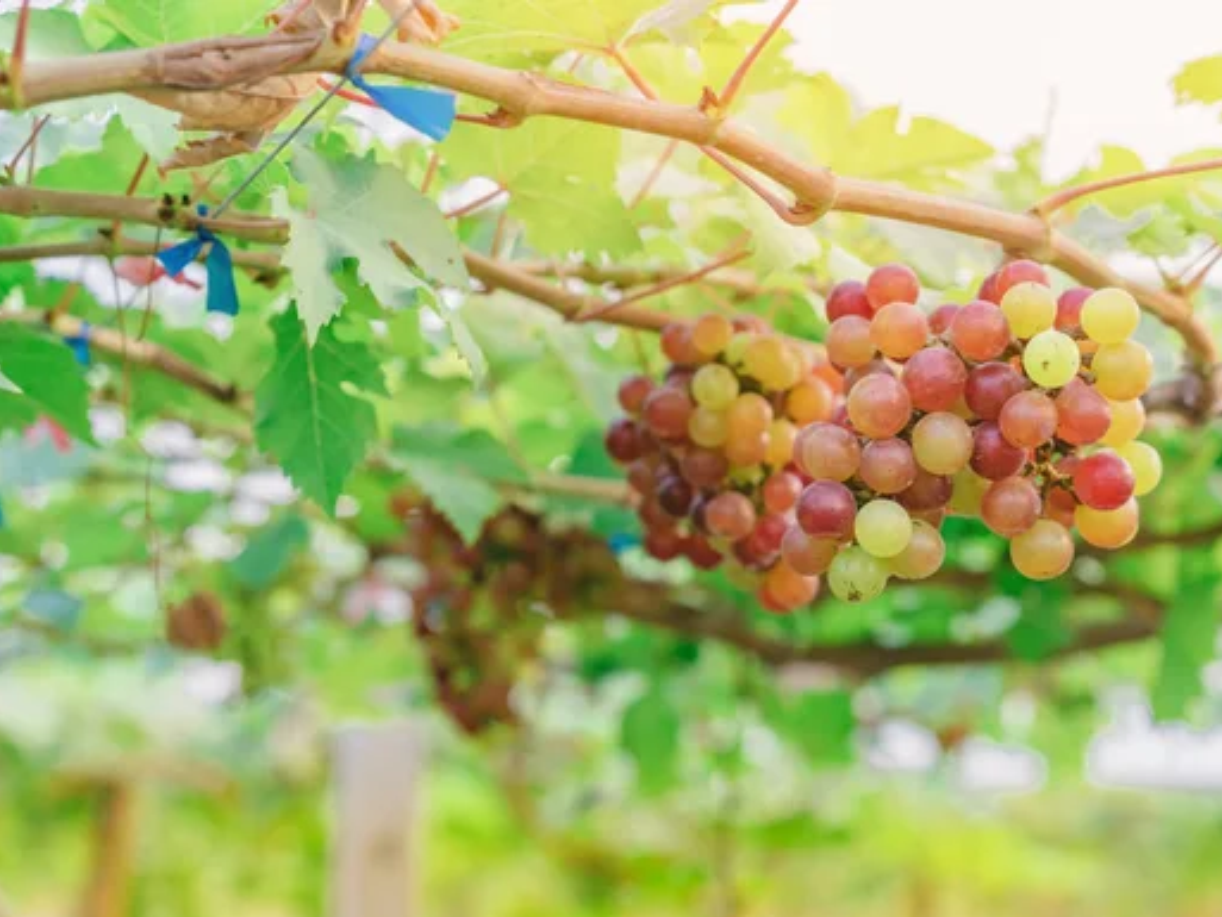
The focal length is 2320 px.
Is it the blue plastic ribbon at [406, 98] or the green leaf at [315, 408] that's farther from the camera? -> The green leaf
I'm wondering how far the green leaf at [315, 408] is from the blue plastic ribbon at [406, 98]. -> Roughly 8.7 in
